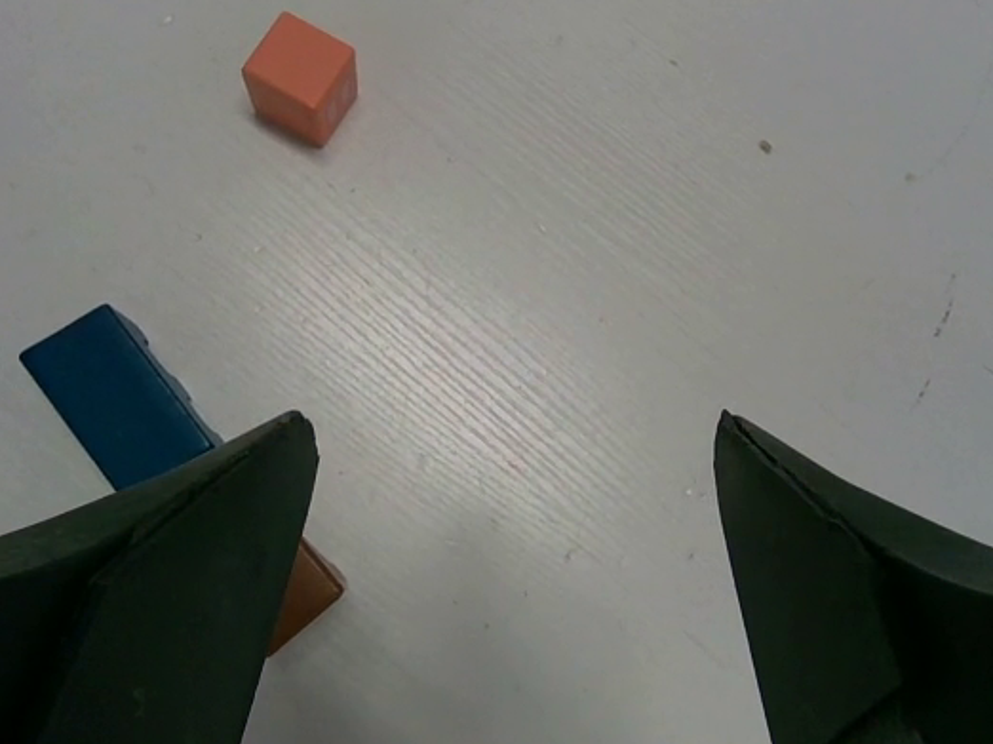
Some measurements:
(1) If the brown block at [318, 585] were pushed straight toward the blue block at [132, 415], which way would it move from the camera's view, left or right?
Solution: Left
(2) If you scatter-plot the objects' pixel coordinates on matplotlib's default y-up axes without inverting them, which of the blue block at [132, 415] or the brown block at [318, 585] is plotted lower?
Solution: The blue block
(3) Left or right: which direction should I push the blue block at [132, 415] to close its gap with the photo's centre line?
Solution: Right
(4) Stitching this image onto the right end of a panorama, would the brown block at [318, 585] sit nearer the stitch line than the far edge?
Solution: Yes
